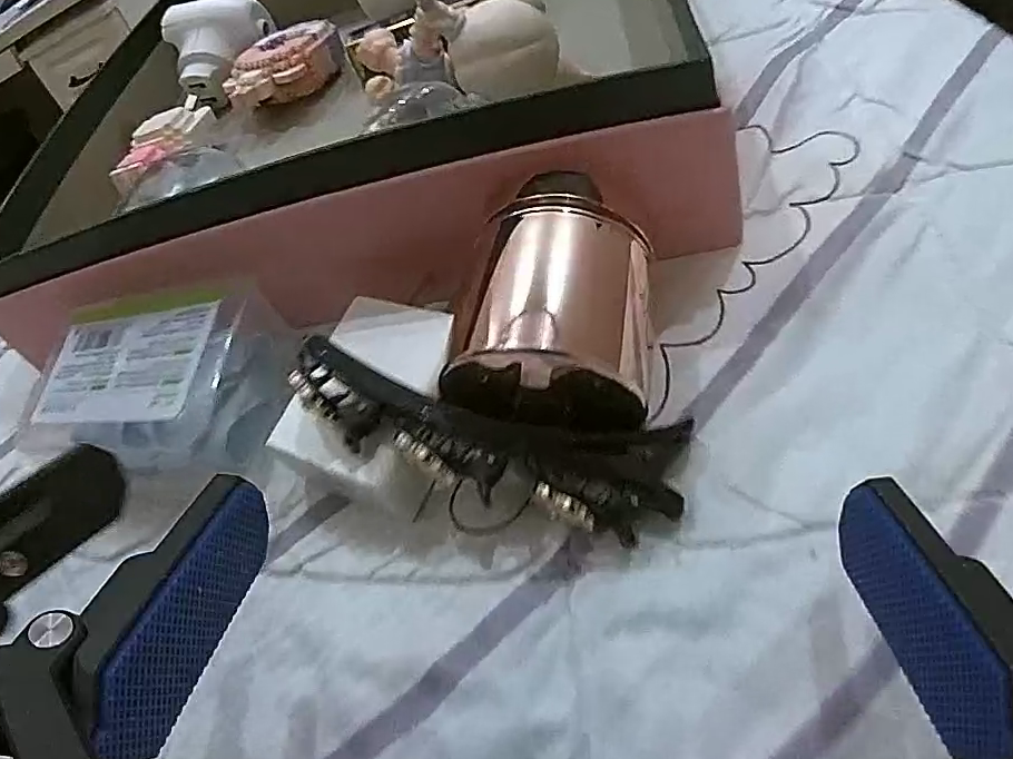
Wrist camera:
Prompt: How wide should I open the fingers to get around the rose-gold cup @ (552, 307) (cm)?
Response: Approximately 4.2 centimeters

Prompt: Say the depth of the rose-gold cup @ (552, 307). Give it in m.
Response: Approximately 0.142 meters

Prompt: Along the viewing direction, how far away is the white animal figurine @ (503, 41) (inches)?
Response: Approximately 8.7 inches

